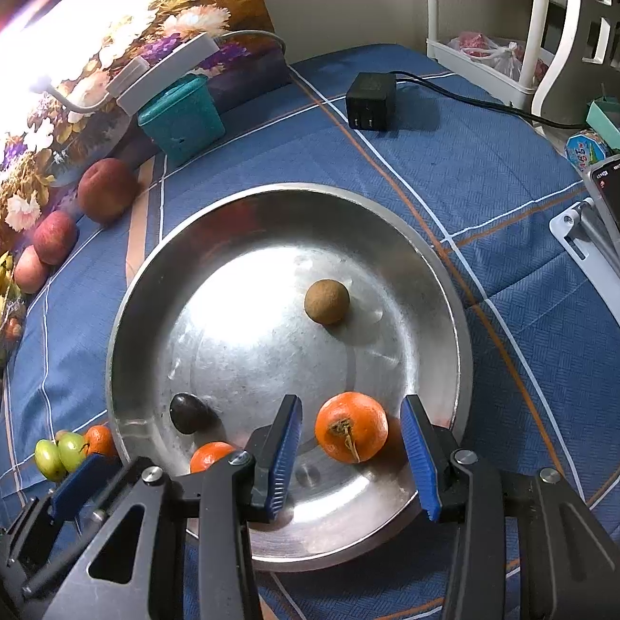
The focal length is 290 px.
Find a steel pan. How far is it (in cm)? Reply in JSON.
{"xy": [460, 343], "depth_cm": 13.1}
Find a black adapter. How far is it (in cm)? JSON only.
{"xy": [372, 100], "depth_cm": 18.9}
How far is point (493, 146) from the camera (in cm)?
20.4
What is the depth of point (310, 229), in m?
0.184
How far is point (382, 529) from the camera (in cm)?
11.0
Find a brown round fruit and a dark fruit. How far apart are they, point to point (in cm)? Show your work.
Brown round fruit: pixel (327, 302), depth: about 15.6 cm
Dark fruit: pixel (189, 412), depth: about 15.1 cm
Offset in the image plane: about 10.6 cm
Depth offset = 15.6 - 15.1 = 0.5 cm
Distance = sqrt(offset in the image plane^2 + depth offset^2) = sqrt(10.6^2 + 0.5^2) = 10.6 cm
